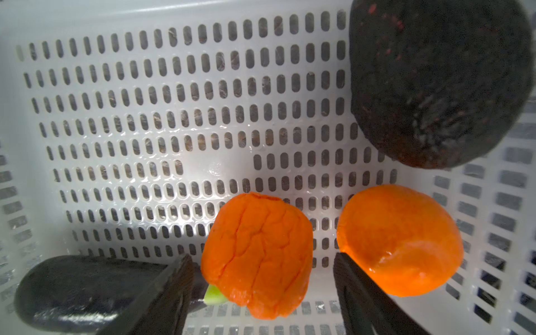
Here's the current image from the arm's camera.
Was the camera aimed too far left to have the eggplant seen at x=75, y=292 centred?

no

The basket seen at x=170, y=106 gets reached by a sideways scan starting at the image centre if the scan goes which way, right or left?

left

